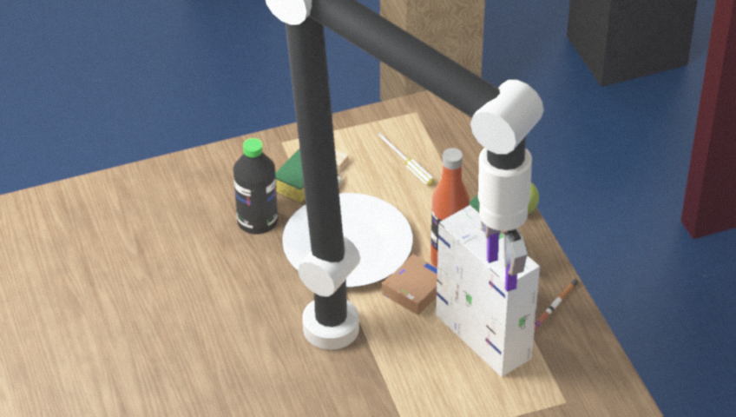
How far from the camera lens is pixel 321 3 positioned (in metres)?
2.465

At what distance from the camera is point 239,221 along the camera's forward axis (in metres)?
3.104

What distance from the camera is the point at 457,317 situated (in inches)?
114.75

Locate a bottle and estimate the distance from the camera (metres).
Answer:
(255, 189), 3.030 metres

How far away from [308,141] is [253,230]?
18.84 inches

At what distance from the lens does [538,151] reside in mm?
4570

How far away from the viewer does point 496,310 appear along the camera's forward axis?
2.799 m

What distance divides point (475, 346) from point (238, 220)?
0.470m

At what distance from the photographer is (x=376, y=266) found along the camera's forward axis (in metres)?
3.040

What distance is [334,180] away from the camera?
106.80 inches

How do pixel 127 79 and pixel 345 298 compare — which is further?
pixel 127 79

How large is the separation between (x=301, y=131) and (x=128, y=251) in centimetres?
55.4

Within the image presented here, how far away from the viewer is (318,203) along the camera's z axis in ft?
8.953

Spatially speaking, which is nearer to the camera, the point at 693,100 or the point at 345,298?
the point at 345,298

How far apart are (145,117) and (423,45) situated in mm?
2307

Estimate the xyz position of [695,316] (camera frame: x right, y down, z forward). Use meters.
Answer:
(0.731, 0.241, 4.188)

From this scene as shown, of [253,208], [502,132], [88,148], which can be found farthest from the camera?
[88,148]

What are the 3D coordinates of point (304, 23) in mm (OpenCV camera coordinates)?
(-85, -246, 2507)
